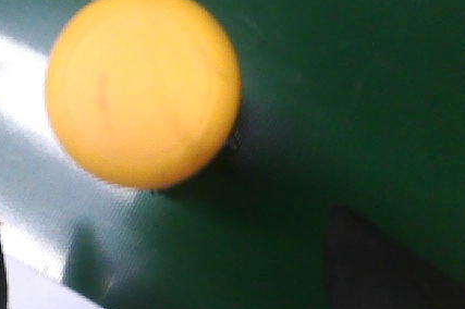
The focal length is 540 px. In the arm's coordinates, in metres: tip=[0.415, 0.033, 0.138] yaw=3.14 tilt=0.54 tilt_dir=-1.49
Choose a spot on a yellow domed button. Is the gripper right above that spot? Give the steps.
Yellow domed button: pixel (143, 88)
Where the gripper would land: (181, 239)
Offset right in the image ≈ -0.004 m
Offset up in the image ≈ 0.033 m
Image right, in the arm's axes = (cos(yaw), sin(yaw)) = (cos(3.14), sin(3.14)) = (-1.000, 0.002)
Image up, in the arm's axes = (-sin(yaw), cos(yaw)) = (-0.002, -1.000)
Move = offset right · image right + offset up · image up = -0.004 · (-1.000, 0.002) + 0.033 · (-0.002, -1.000) = (0.004, -0.033) m
Goal = tip + move = (0.415, 0.033) + (0.004, -0.033) = (0.419, 0.000) m
Distance to move = √(0.004² + (-0.033)²) = 0.033 m
Lined up (within 0.02 m)? 0.033 ≥ 0.02, so no
